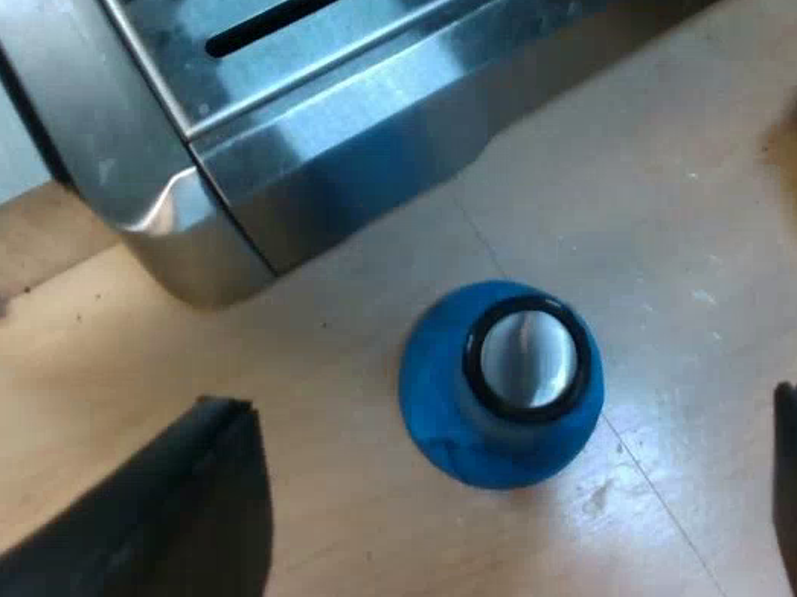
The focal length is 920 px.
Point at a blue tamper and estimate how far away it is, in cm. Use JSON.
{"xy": [503, 367], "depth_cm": 16.8}
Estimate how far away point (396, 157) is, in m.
0.21
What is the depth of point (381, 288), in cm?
23.9
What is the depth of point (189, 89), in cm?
18.7
